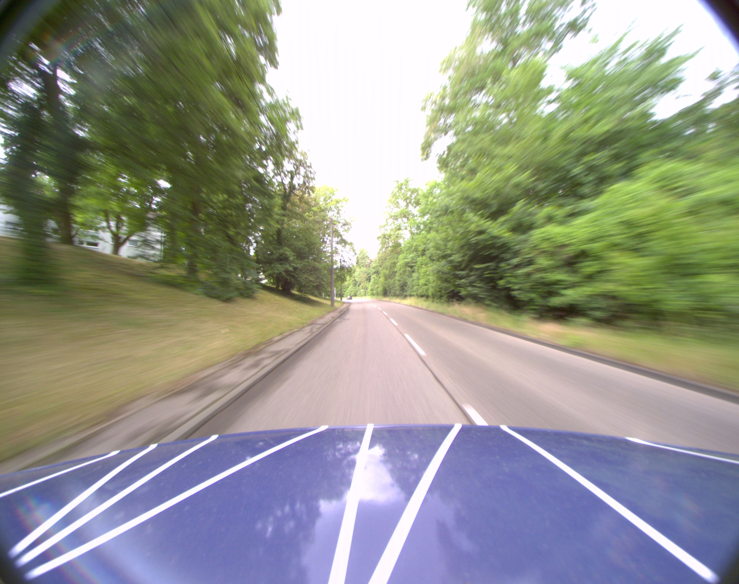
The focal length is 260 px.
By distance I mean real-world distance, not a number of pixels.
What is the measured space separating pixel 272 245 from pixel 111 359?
19.6m

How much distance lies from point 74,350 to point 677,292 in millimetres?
11440

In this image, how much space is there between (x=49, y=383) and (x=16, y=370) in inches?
22.5

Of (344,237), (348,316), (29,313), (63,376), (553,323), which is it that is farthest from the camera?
(344,237)

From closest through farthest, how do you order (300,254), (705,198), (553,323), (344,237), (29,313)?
(29,313)
(705,198)
(553,323)
(300,254)
(344,237)

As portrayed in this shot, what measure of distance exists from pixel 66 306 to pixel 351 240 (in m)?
46.3

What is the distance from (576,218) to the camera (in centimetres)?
964

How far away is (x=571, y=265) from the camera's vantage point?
8.79 meters

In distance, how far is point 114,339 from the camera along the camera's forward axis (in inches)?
212

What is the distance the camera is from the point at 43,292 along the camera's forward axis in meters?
5.71

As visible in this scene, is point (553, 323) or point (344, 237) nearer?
point (553, 323)

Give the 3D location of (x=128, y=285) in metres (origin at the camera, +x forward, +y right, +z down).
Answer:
(8.66, -8.09, -0.30)

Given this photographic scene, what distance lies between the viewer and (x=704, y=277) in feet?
16.4

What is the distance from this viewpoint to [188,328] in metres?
7.32

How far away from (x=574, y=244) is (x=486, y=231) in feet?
9.20

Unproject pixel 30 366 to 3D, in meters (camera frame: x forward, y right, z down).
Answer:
(3.83, -5.02, 1.06)

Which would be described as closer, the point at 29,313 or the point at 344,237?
the point at 29,313

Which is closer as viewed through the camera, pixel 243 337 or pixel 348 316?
pixel 243 337

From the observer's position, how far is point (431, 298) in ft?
79.7

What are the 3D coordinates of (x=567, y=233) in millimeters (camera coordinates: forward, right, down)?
(7823, 5916, -1847)

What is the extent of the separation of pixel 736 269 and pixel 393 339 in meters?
7.92

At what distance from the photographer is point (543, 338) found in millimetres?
7465

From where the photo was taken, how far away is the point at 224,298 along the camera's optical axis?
1192cm
